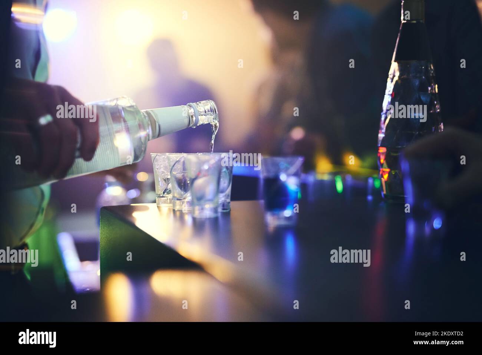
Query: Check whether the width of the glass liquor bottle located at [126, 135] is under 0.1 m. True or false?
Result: true
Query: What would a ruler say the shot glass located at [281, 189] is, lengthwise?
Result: 0.066 m
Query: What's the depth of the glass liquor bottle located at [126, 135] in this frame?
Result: 0.689 m
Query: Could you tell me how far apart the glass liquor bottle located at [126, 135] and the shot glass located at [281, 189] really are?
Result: 0.182 m
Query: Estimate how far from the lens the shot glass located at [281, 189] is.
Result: 0.622 m
